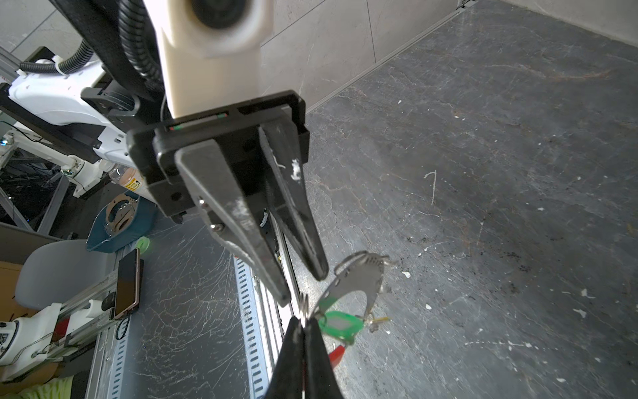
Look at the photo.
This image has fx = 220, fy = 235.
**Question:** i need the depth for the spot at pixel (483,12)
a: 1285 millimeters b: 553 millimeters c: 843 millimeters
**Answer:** b

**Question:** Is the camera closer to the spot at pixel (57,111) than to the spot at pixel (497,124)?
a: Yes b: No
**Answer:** a

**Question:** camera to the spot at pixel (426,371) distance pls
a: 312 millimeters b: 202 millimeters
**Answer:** a

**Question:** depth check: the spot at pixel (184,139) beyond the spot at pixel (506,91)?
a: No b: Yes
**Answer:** a

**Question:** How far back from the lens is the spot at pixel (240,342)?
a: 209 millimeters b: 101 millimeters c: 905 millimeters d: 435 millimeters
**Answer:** d

